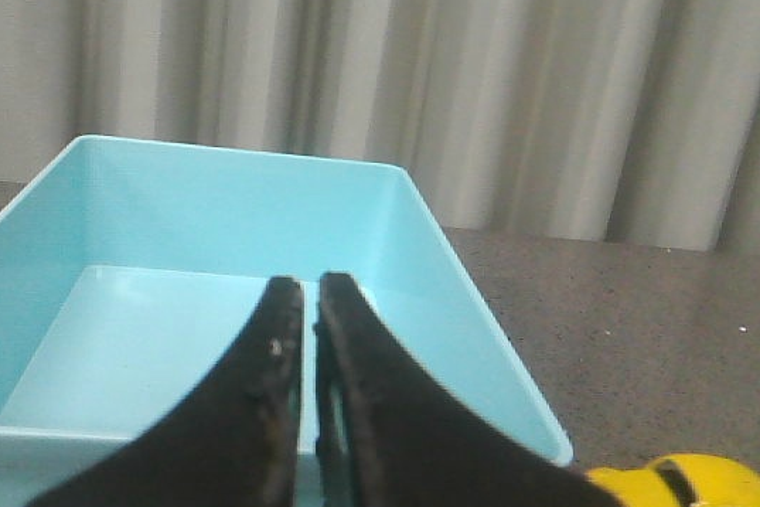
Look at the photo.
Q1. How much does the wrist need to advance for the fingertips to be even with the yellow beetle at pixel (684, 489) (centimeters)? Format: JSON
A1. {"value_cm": 13.0}

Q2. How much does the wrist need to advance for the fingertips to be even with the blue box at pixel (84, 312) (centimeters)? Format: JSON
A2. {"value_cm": 30.0}

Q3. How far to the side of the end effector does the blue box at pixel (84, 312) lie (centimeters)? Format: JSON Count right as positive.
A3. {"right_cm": -14.3}

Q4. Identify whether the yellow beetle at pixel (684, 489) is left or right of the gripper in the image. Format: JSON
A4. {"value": "right"}

